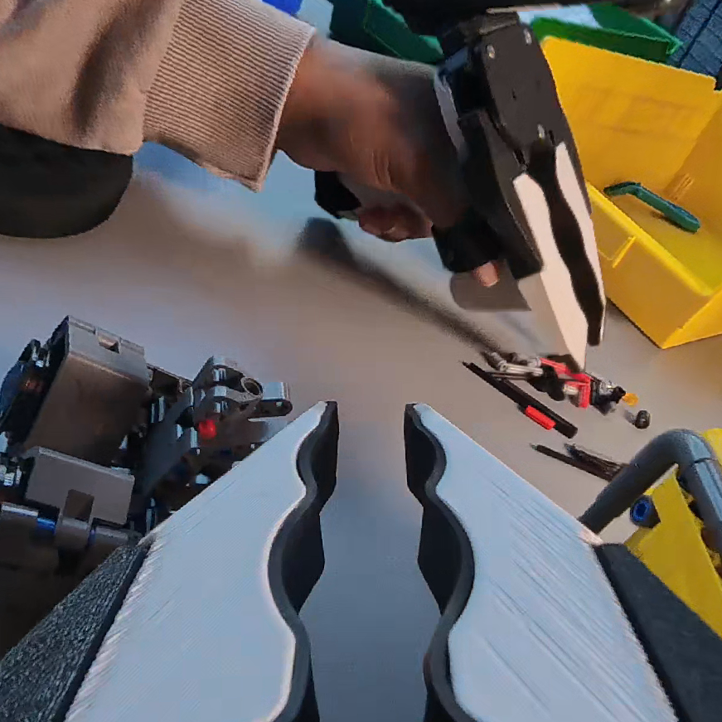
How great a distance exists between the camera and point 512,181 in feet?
0.996

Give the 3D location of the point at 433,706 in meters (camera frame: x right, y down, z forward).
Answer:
(0.008, 0.039, 0.069)

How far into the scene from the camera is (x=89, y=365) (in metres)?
0.193

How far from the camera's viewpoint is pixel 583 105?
54.9 centimetres

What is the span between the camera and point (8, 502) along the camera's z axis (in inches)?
6.35

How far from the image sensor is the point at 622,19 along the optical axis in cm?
74.7

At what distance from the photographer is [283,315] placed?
329mm

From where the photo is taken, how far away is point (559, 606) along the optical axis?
3.13 inches

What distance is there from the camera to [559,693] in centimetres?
6.7

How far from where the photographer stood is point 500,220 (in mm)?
301
